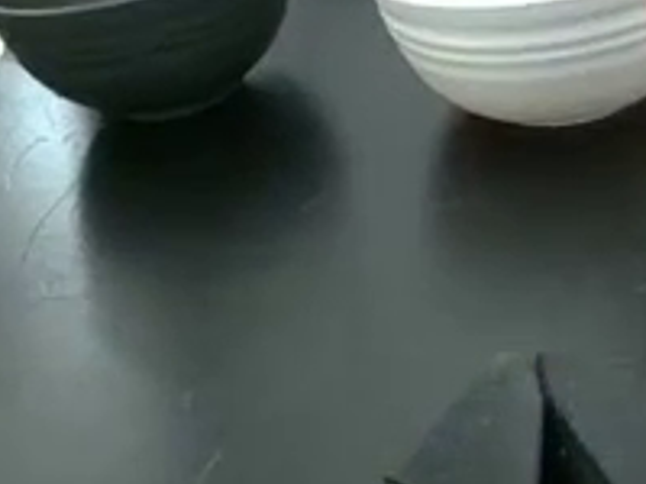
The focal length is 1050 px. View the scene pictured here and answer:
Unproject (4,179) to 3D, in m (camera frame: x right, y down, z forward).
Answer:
(-0.140, -0.029, 0.481)

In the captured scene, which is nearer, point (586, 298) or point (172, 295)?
point (586, 298)

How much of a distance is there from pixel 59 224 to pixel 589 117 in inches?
8.45

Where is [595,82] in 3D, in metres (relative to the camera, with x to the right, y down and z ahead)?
(0.099, -0.058, 0.371)

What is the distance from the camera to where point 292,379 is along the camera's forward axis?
314 millimetres

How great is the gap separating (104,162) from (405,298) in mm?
190

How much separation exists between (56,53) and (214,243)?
0.393 ft

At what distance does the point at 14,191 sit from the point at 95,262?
0.289 feet

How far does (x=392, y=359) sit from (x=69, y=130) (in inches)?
10.21

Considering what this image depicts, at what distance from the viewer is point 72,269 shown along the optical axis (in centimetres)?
39.9

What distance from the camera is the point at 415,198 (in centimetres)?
37.7

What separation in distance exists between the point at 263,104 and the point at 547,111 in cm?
14.4

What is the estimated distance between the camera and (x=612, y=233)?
32.9 centimetres

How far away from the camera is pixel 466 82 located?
0.383 meters

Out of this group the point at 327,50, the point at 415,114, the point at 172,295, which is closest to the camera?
the point at 172,295

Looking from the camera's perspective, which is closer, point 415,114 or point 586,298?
point 586,298

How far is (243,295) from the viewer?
356mm

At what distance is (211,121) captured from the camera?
474mm

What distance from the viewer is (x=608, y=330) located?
292 mm

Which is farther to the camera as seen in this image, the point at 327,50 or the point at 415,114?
the point at 327,50

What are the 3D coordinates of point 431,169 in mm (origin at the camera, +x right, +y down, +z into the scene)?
(41, -28, 391)

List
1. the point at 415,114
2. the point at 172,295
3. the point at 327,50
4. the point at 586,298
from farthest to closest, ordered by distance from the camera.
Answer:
the point at 327,50 > the point at 415,114 > the point at 172,295 > the point at 586,298

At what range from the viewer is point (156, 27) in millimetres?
431
